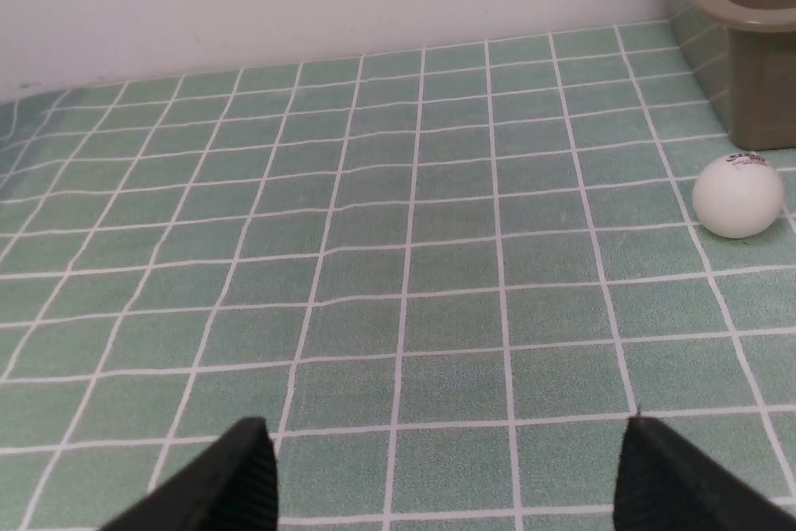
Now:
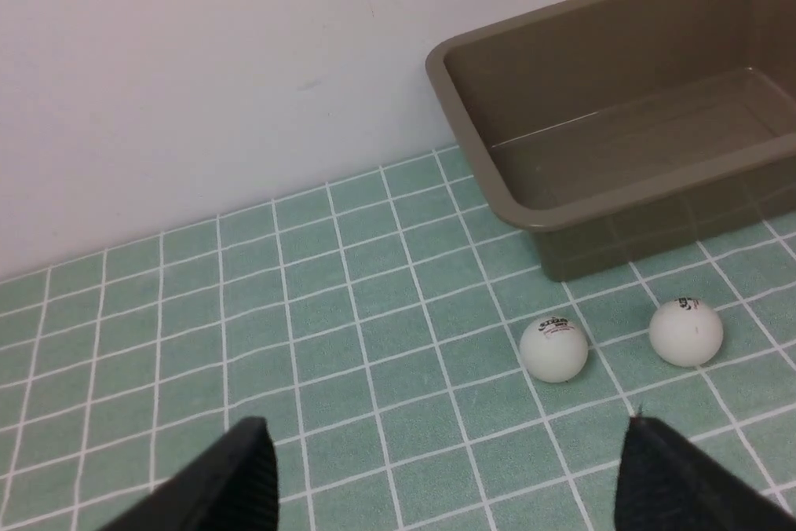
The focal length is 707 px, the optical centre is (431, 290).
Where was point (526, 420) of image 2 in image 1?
[684, 271]
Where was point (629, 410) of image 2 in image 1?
out of view
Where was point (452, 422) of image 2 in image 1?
[589, 260]
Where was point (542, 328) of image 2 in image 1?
[731, 159]
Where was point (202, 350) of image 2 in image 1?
[318, 159]
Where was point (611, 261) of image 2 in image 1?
out of view
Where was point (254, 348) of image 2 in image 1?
[374, 164]
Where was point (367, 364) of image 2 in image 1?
[497, 195]
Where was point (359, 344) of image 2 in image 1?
[492, 177]
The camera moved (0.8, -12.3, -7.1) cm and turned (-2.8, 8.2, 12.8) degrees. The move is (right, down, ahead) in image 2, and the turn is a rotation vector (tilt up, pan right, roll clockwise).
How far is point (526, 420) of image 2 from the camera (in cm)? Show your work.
Match in image 1: (684, 271)
Lens distortion: small
Without the rotation = (684, 271) rotated by (2.8, -8.2, -12.8) degrees = (563, 195)
Parallax in y = 195 - 420 = -225 px
Pixels from centre = 195 - 290 = -95 px
Depth = (focal length * move down - pixels from centre * move ahead) / parallax = (707 * (-12.3) - (-95) * (-7.1)) / (-225) = (-8696.1 - 674.5) / (-225) = -9370.6 / (-225) = 41.6 cm
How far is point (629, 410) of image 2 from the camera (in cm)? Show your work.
Match in image 1: out of view, so can't triangulate
Depth ~ 41.1 cm
